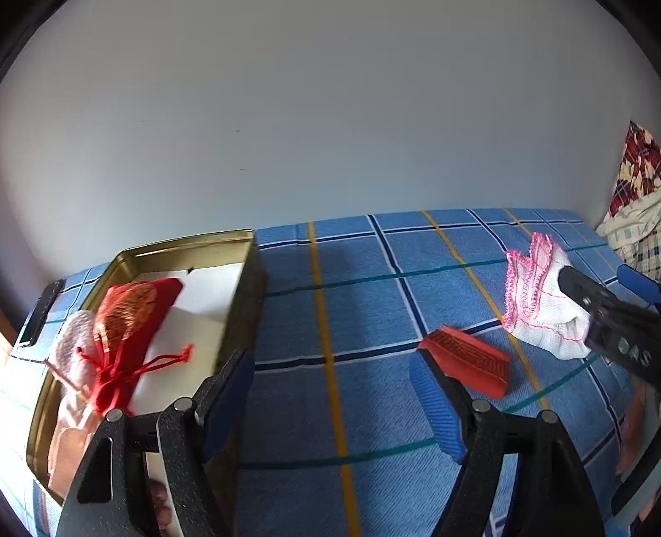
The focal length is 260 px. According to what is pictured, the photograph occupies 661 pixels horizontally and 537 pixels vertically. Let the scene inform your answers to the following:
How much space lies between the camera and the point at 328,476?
0.119m

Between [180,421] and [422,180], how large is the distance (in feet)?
1.156

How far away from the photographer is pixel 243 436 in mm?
140

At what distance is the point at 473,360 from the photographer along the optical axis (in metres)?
0.158

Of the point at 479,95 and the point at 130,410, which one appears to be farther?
the point at 479,95

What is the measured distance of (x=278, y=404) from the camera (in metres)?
0.160

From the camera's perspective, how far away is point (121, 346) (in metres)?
0.122

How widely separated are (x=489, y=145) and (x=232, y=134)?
0.339m

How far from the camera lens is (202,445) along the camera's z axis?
5.5 cm

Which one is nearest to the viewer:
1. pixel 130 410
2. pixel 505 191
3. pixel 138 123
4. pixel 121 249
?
pixel 130 410

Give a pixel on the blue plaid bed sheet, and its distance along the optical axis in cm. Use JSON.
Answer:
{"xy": [370, 296], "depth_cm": 23.2}

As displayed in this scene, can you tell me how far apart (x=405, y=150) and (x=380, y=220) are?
3.81 inches

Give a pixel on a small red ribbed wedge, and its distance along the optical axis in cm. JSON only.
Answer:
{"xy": [467, 366], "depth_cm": 15.3}

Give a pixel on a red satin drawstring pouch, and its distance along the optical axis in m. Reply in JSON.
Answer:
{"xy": [129, 318], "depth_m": 0.137}

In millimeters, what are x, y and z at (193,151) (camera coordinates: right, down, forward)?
(-162, -142, 257)

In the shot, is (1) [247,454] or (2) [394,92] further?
(2) [394,92]

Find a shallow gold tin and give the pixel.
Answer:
(245, 258)

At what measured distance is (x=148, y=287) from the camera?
15.8 centimetres

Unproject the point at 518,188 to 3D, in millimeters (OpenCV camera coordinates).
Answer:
(313, -138, 337)

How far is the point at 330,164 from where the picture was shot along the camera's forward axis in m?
0.297

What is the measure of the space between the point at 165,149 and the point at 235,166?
0.096m
